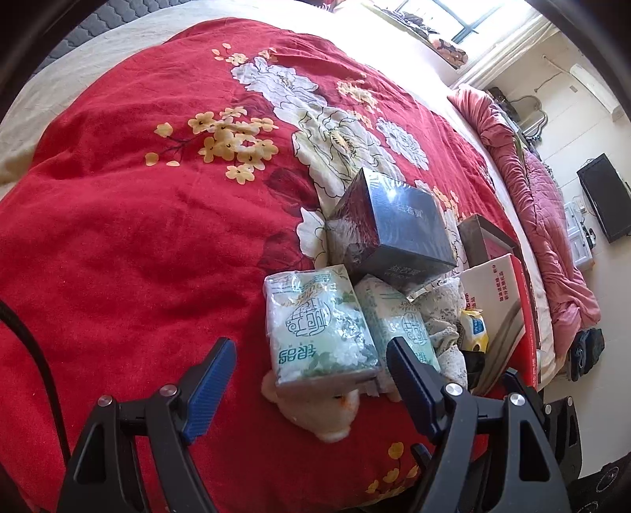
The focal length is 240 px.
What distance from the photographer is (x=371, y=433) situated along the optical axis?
5.91 inches

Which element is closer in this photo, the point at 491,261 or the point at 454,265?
the point at 454,265

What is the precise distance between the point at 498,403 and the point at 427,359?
0.234 ft

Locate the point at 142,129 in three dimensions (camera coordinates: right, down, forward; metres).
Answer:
(-0.147, -0.126, 0.141)

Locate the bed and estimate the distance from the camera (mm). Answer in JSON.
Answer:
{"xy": [118, 237], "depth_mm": 113}

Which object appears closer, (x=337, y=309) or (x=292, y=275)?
(x=337, y=309)

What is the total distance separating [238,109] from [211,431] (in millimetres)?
274

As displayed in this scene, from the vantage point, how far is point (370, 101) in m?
0.332

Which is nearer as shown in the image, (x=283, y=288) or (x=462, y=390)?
(x=462, y=390)

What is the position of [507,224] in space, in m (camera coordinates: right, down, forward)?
(0.449, -0.120, 0.418)

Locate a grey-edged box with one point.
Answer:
(483,233)

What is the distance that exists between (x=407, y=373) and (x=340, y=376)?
0.108 ft

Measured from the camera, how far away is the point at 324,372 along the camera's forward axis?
0.106 m

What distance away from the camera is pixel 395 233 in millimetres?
143

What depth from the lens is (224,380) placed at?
3.88 inches

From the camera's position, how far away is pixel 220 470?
0.103 metres

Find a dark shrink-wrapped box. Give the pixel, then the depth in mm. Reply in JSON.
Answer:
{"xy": [391, 225], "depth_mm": 145}

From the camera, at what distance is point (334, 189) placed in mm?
218

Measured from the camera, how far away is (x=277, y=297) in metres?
0.139

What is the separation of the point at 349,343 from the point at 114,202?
17.0 centimetres
